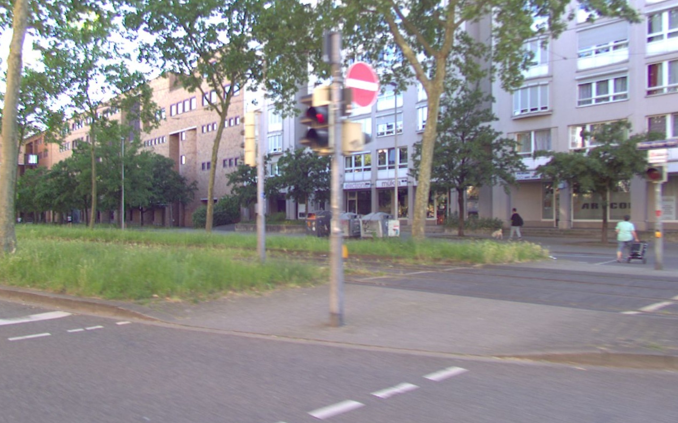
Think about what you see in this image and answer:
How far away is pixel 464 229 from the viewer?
32116mm

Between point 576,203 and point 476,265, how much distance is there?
23.2 meters

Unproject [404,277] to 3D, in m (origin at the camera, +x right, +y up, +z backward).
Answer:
(1.39, -1.41, -11.89)

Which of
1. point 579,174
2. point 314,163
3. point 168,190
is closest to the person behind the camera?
point 579,174

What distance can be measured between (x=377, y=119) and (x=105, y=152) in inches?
1035

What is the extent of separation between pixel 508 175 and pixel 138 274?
25.4m

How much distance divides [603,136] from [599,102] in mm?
6815

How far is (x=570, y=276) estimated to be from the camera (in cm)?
1258

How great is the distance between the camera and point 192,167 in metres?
65.2

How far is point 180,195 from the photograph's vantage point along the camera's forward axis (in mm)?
60053

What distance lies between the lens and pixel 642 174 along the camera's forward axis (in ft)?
86.1

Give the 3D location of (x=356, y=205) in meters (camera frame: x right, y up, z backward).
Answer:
(1.48, 0.55, -48.04)

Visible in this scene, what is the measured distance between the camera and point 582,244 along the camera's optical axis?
2786 cm

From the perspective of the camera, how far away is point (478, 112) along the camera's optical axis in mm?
32619

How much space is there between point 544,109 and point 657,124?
19.5 feet

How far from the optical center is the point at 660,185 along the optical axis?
32082 millimetres

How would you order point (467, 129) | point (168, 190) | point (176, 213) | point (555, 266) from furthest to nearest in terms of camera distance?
point (176, 213) → point (168, 190) → point (467, 129) → point (555, 266)

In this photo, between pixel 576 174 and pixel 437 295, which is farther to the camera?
pixel 576 174

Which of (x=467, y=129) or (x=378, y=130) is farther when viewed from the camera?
(x=378, y=130)

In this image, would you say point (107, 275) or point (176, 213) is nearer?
point (107, 275)

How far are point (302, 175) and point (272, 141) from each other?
10.4 metres

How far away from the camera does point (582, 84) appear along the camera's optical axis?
32.5 meters

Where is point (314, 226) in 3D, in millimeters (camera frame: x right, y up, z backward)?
(-1618, -931, -33529)
